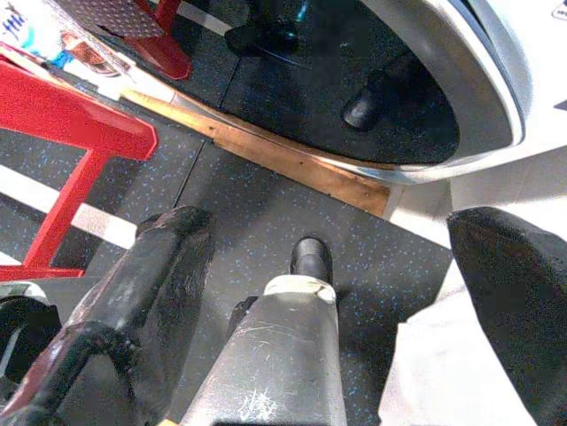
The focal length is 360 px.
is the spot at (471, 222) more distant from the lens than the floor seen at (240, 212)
no

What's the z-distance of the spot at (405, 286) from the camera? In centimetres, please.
62.9

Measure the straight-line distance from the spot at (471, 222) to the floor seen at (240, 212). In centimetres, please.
56.4

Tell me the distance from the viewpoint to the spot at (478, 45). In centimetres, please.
15.9

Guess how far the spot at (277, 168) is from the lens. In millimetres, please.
695

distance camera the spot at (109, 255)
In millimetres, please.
651

